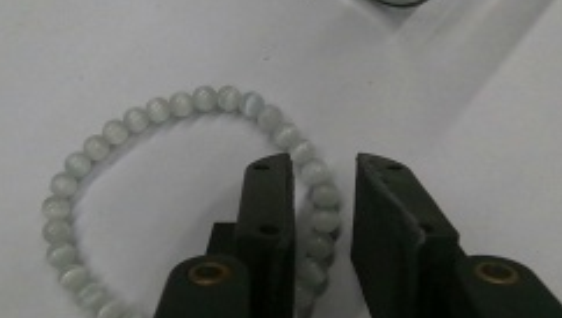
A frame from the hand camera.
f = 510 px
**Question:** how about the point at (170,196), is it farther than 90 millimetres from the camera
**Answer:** Yes

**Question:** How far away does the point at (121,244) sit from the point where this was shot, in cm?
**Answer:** Its depth is about 11.4 centimetres.

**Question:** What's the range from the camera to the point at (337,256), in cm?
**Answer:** Roughly 10.8 centimetres from the viewpoint.

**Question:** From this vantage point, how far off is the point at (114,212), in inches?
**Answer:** 4.6 inches.

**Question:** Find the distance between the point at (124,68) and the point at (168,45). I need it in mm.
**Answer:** I'd say 13 millimetres.

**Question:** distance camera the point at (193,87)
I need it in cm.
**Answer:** That's 12.7 centimetres.

